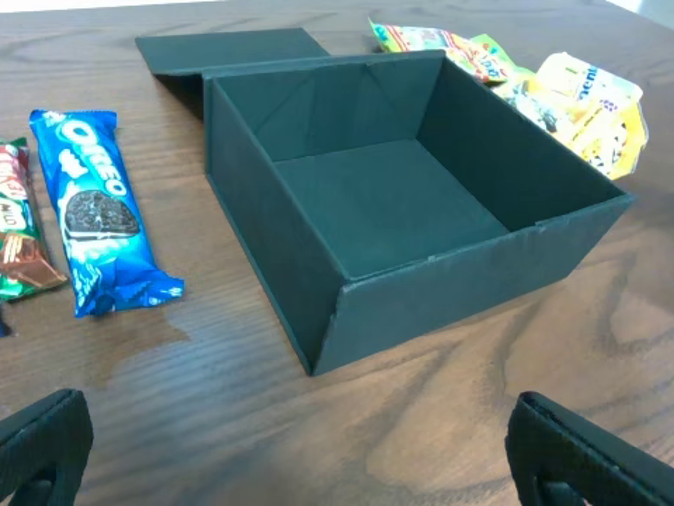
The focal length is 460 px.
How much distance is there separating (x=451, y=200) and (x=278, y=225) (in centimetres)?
18.3

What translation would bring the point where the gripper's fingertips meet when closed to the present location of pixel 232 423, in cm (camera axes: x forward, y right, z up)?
(12.4, -4.1, -4.9)

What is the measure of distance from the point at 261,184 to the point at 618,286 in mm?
269

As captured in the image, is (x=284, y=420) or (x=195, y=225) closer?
(x=284, y=420)

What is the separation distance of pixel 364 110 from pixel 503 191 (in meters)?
0.125

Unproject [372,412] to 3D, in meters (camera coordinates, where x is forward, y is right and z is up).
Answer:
(0.238, 0.018, -0.083)

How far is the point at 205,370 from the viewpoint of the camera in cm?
23.3

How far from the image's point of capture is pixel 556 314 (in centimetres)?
31.2

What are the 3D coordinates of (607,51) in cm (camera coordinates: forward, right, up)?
(69.6, 39.0, 29.3)

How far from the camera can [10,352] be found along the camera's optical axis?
217mm

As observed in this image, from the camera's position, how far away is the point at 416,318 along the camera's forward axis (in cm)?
25.4

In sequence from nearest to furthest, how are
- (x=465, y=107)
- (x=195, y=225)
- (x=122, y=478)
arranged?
(x=122, y=478)
(x=195, y=225)
(x=465, y=107)

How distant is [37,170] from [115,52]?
0.198 m

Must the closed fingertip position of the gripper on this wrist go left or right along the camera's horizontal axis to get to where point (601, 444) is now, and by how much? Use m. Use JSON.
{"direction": "right", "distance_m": 0.050}

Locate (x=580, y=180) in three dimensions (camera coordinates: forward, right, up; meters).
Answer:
(0.297, 0.151, 0.045)

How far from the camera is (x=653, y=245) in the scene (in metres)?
0.386

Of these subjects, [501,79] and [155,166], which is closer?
[155,166]

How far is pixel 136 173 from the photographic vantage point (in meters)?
0.325

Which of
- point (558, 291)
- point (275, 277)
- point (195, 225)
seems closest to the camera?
point (275, 277)

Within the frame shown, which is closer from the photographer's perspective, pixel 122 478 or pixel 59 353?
pixel 122 478

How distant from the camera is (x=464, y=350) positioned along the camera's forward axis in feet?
0.909

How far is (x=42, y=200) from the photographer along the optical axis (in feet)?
0.949

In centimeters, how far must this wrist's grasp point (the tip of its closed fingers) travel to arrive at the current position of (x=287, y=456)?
13.5

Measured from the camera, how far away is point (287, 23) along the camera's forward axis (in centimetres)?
56.6

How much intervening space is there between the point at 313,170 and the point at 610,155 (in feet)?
0.818

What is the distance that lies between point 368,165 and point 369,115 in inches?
1.59

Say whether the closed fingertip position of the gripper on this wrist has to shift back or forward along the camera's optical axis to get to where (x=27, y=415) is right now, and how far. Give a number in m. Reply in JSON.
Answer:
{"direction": "back", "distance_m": 0.021}
